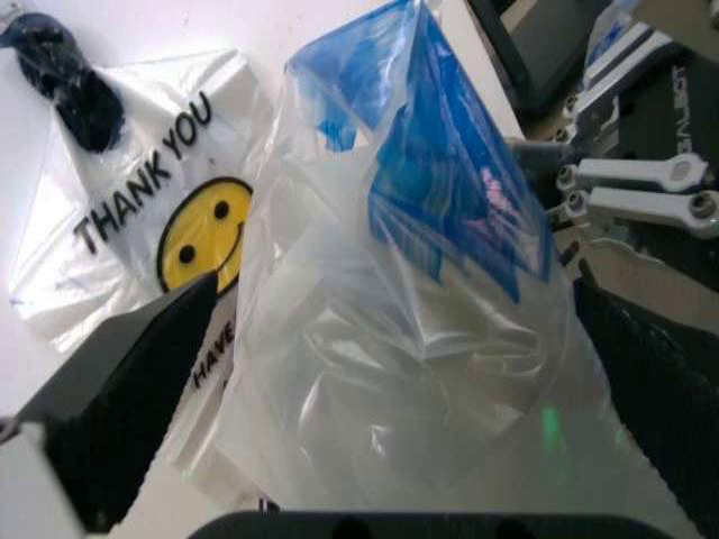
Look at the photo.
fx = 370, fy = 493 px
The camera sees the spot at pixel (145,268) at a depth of 37.0 cm.
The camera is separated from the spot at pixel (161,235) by 38.1 cm.
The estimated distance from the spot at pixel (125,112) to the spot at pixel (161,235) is 10.0 cm.
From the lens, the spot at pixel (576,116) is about 16.9 cm away.
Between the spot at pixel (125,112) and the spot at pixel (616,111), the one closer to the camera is the spot at pixel (616,111).
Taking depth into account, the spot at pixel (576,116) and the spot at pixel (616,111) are 1.6 cm apart.
